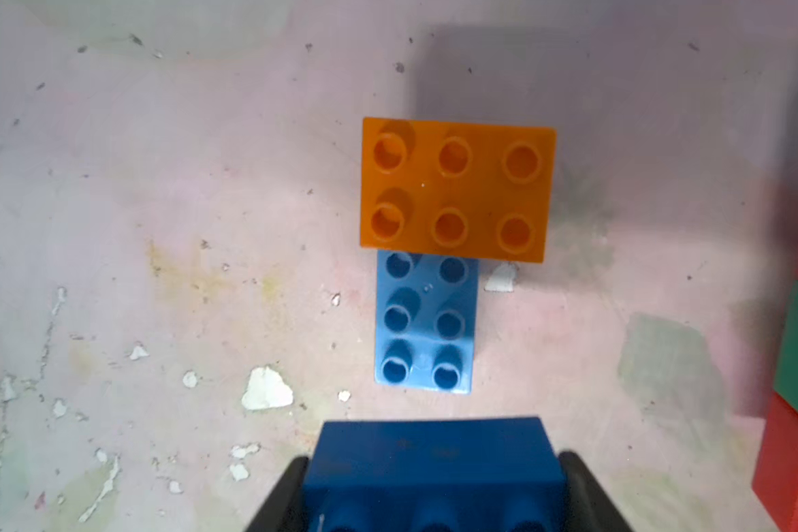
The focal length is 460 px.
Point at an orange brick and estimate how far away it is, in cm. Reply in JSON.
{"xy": [455, 182], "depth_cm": 11.4}
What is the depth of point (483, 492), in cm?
7.0
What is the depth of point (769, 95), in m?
0.135
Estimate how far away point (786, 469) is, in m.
0.124
